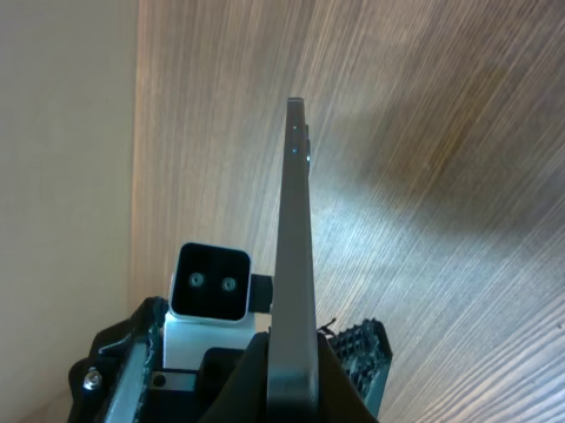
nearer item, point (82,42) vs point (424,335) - Point (424,335)
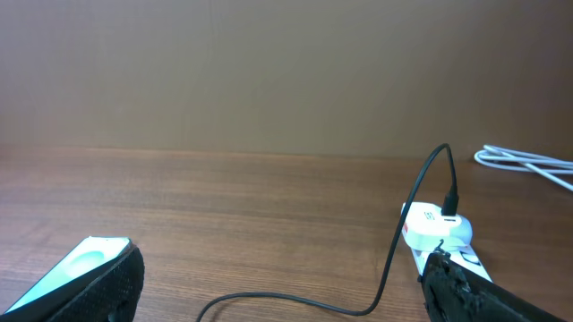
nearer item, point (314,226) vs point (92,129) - Point (314,226)
